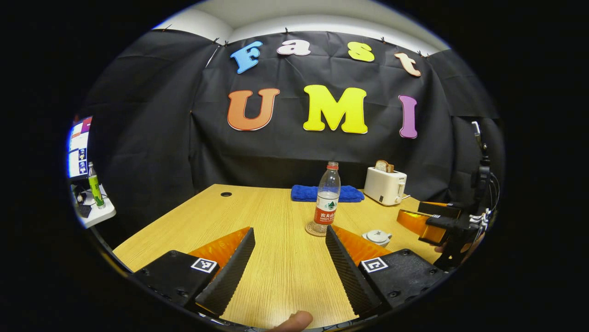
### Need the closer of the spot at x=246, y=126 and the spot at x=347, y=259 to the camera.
the spot at x=347, y=259

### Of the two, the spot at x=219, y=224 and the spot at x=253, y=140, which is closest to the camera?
the spot at x=219, y=224

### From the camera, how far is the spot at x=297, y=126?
70.1 cm

